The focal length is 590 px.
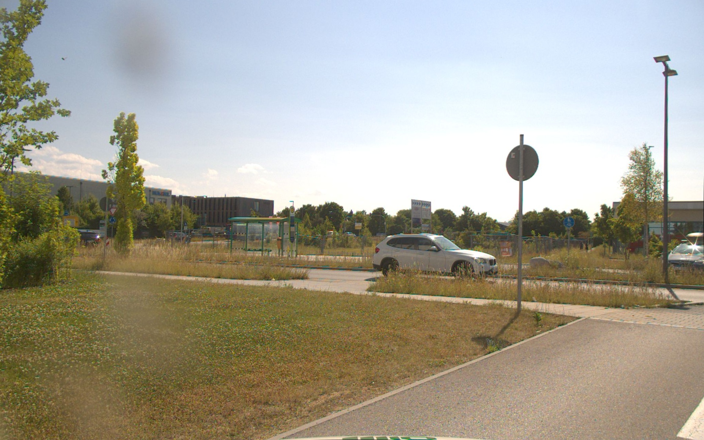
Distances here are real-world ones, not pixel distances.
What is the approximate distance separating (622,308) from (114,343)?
9.48m

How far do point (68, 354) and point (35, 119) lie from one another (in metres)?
8.63

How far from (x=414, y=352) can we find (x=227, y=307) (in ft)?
12.4

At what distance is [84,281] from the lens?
12.9 metres

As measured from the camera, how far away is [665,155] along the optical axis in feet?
65.4

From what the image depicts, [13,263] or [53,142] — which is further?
[53,142]

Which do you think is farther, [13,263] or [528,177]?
[13,263]

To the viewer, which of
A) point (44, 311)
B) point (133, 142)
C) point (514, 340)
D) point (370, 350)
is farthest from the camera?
point (133, 142)

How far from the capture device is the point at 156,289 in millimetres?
12140

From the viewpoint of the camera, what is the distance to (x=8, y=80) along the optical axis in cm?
1204

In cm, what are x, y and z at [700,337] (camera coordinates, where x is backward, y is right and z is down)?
(-800, 463, 156)

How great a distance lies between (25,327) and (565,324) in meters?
7.53

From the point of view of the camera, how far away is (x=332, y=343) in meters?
7.12

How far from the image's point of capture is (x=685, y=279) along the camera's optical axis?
18681 millimetres

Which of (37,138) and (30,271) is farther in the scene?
(37,138)

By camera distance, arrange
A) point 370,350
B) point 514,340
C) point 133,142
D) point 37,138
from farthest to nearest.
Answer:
1. point 133,142
2. point 37,138
3. point 514,340
4. point 370,350

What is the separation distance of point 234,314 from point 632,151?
31.4 meters

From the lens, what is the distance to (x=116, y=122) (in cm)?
2406

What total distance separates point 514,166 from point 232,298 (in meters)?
5.46

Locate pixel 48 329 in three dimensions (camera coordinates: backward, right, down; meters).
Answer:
(-7.21, -3.76, 1.31)

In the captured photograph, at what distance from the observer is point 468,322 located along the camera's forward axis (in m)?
9.00

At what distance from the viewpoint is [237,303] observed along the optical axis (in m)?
9.97

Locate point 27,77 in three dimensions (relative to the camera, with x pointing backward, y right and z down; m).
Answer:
(-12.96, -7.22, -2.91)
